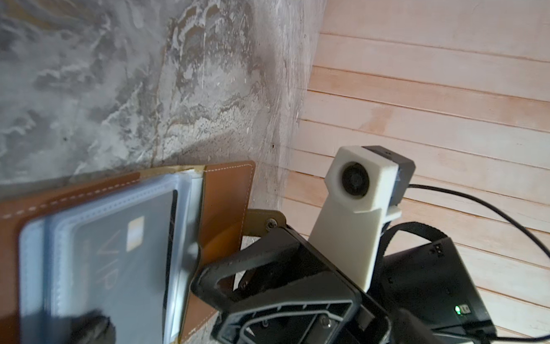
Question: Is pixel (137,101) or is pixel (449,64) the farther one from the camera?
Answer: It's pixel (449,64).

Question: Is pixel (381,295) or is pixel (134,247) the farther one from the camera?
Answer: It's pixel (381,295).

Question: Is pixel (535,336) or is pixel (280,290) the farther one from the camera?
Answer: It's pixel (535,336).

Question: is pixel (183,101) further away than 30 centimetres from cam
(yes/no)
Answer: no

Question: Let me check the distance from pixel (280,290) to pixel (449,64).
Answer: I get 67.5 centimetres.

